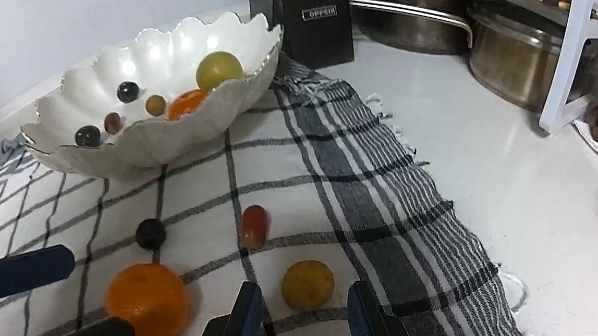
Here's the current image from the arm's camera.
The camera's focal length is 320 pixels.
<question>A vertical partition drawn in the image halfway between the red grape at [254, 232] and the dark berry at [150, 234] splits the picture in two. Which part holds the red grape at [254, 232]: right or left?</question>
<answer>right</answer>
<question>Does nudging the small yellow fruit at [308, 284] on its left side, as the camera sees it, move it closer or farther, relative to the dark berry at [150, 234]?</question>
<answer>farther</answer>
